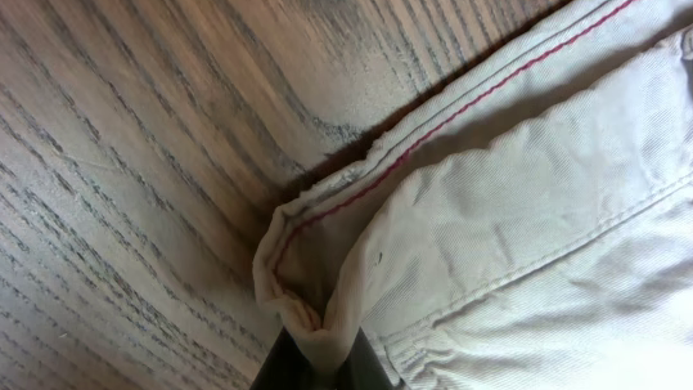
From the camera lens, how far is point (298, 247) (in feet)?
0.338

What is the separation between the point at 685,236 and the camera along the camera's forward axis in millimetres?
131

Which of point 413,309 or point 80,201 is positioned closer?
point 80,201

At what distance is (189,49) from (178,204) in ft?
0.111

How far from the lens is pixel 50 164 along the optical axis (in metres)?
0.085

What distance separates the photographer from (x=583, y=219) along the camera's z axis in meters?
0.121

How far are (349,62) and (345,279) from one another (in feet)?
0.170

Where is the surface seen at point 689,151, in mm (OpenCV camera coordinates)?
(96, -12, 121)

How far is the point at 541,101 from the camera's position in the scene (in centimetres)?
10.7

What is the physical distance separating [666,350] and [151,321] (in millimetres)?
163

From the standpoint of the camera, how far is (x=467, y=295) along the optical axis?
12.1 cm

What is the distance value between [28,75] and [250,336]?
0.077 m

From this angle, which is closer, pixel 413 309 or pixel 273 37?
pixel 273 37

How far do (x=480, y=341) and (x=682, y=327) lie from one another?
0.235ft

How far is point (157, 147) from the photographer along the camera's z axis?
8.9 centimetres

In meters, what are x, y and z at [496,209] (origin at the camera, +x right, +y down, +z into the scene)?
(0.040, 0.004, 0.114)

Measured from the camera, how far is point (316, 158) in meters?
0.098

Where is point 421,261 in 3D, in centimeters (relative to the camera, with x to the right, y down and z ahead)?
(2.0, 1.8, 11.5)

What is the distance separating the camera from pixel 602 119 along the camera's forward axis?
0.113 meters
